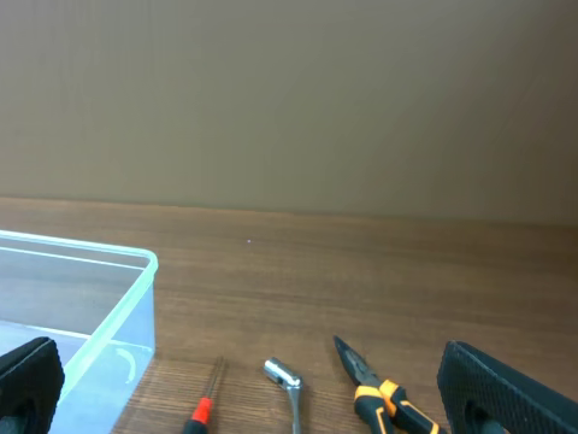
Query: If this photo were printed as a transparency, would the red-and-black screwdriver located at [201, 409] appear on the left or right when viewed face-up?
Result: Left.
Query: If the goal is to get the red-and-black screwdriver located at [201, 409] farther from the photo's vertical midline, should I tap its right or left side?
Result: Right.
